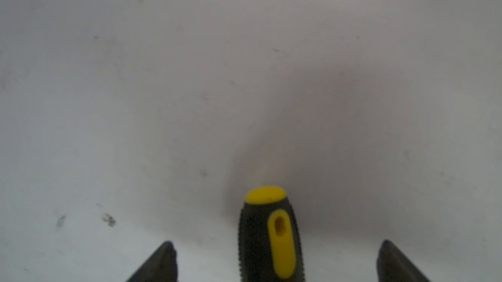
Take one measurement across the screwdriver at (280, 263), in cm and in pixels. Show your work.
True size ≈ 2.5 cm
Edges: (240, 268), (302, 261)
Size in the image = √((302 − 240)² + (268 − 261)²) = 62 px
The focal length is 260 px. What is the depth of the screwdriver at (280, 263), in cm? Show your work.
Distance = focal length × true size / size in the image = 260 × 2.5 / 62 = 10.5 cm
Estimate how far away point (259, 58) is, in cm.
13.4
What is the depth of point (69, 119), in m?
0.131
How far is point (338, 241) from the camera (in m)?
0.122
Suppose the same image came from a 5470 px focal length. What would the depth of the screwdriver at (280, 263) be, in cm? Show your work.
Distance = focal length × true size / size in the image = 5470 × 2.5 / 62 = 220.6 cm
